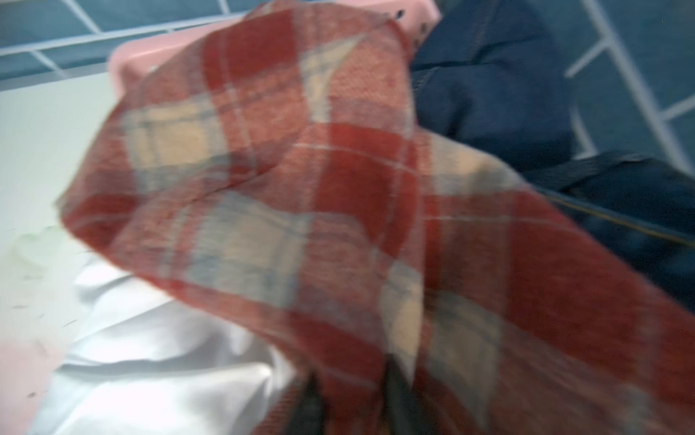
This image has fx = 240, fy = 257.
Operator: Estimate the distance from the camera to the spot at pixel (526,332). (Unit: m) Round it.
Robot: ~0.09 metres.
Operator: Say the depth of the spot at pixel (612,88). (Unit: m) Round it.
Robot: ~0.18 metres.
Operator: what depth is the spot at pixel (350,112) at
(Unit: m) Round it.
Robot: ~0.11 metres.
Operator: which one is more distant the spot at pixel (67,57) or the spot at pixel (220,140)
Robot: The spot at pixel (67,57).
